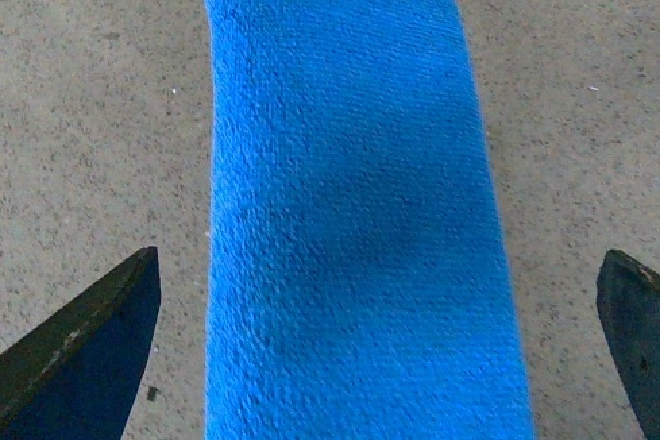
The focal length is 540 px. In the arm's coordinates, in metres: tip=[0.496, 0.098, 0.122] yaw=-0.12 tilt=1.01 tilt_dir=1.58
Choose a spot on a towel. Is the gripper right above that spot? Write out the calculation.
Towel: pixel (351, 165)
Spot straight below the gripper: (390, 324)
Gap right in the picture ≈ -0.009 m
Gap up in the picture ≈ 0.047 m
Picture right, in the arm's axes = (cos(yaw), sin(yaw)) = (cos(-0.12), sin(-0.12)) = (0.993, -0.120)
Picture up, in the arm's axes = (-sin(yaw), cos(yaw)) = (0.120, 0.993)
Move = gap right × picture right + gap up × picture up = -0.009 × (0.993, -0.120) + 0.047 × (0.120, 0.993) = (-0.003, 0.048) m
Target = tip + move = (0.496, 0.098) + (-0.003, 0.048) = (0.493, 0.146) m
Length of the move = √((-0.003)² + 0.048²) = 0.048 m
Lined up (within 0.02 m)? 0.048 ≥ 0.02, so no
